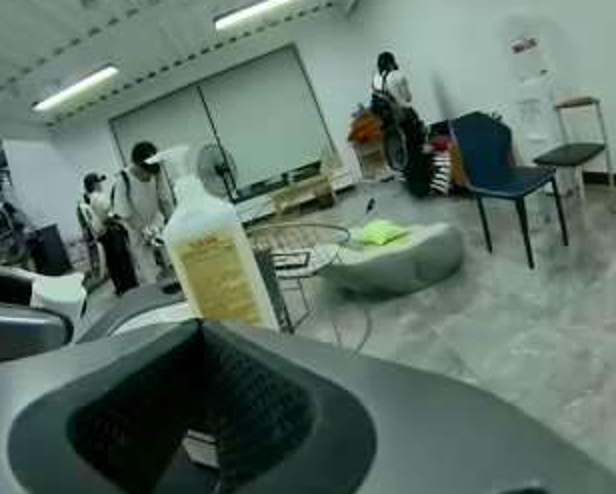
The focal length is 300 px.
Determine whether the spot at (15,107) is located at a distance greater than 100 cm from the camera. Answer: yes
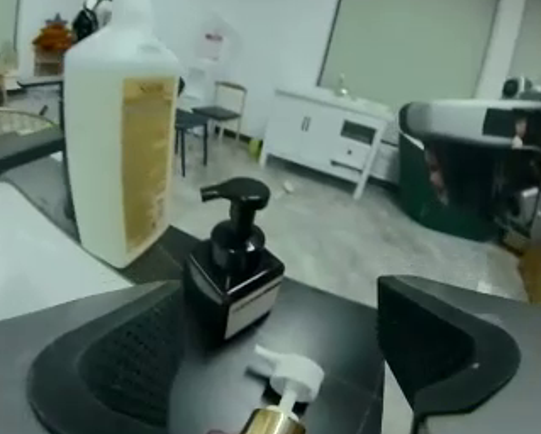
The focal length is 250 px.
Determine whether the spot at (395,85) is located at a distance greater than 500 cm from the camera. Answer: no
